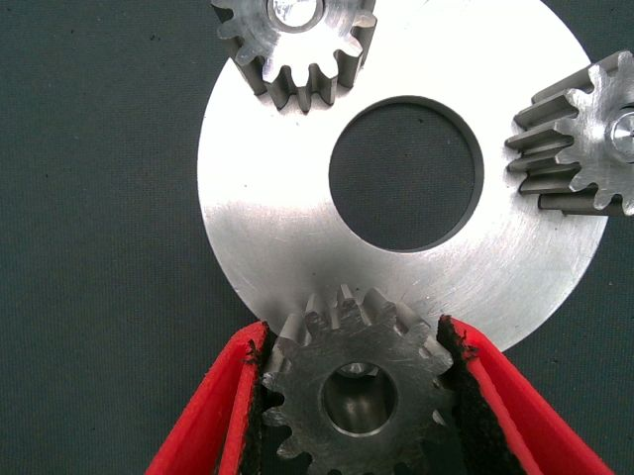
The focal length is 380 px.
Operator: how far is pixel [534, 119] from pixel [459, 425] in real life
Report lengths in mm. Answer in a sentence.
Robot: The Euclidean distance from pixel [459, 425] to pixel [534, 119] measures 90mm.
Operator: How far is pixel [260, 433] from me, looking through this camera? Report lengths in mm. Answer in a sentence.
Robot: From where the picture was taken, pixel [260, 433] is about 76mm away.
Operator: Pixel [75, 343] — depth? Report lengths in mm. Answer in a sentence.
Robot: The image puts pixel [75, 343] at a depth of 136mm.
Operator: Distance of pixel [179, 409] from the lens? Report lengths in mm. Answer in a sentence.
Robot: The camera depth at pixel [179, 409] is 138mm.
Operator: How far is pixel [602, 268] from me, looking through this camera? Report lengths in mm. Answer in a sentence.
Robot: From the viewpoint of this photo, pixel [602, 268] is 132mm away.
